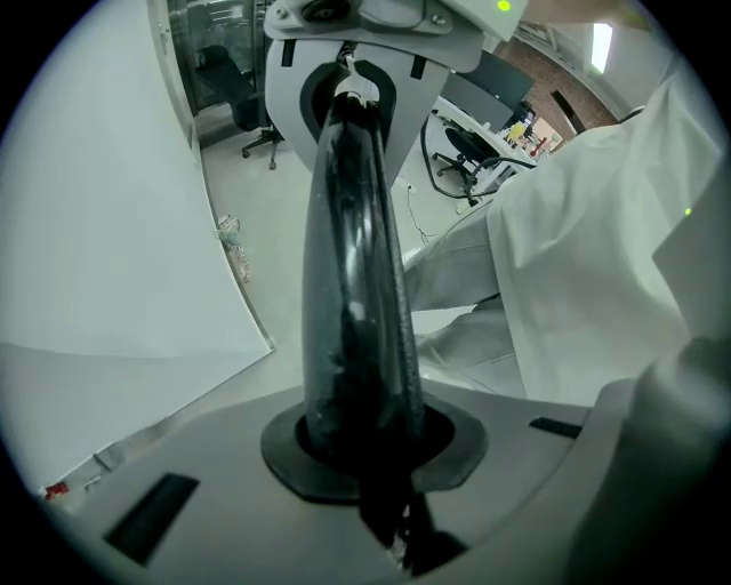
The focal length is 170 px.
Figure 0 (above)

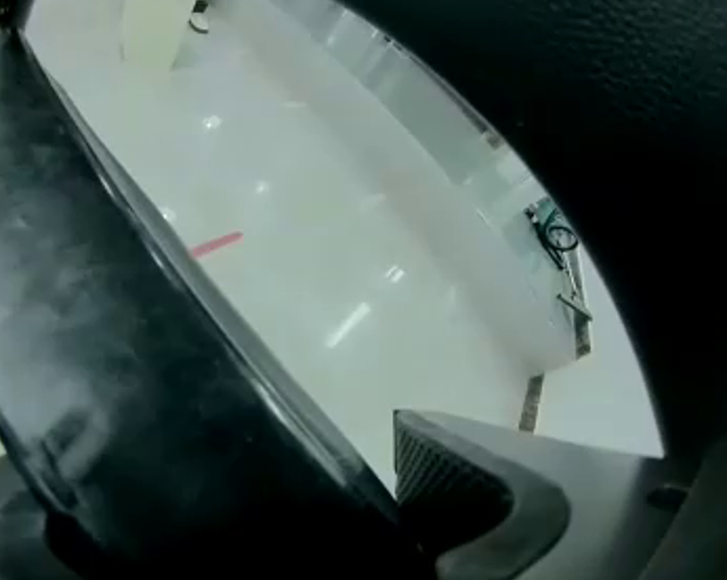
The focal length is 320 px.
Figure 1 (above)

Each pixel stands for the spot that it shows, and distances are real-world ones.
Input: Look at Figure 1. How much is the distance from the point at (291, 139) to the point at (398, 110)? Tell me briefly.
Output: Roughly 673 millimetres.
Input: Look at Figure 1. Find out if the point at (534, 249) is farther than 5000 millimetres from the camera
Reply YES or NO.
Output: NO
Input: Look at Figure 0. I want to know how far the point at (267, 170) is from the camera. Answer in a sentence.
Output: It's 1143 millimetres away.
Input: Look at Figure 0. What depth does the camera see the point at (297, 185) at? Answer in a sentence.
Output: That's 1165 millimetres.
